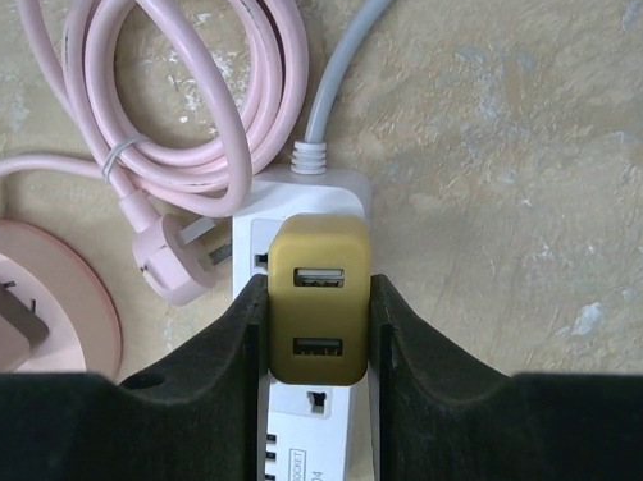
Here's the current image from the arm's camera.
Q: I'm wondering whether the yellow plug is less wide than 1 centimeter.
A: nope
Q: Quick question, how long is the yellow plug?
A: ~4.4 centimeters
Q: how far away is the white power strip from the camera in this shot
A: ~20.6 centimeters
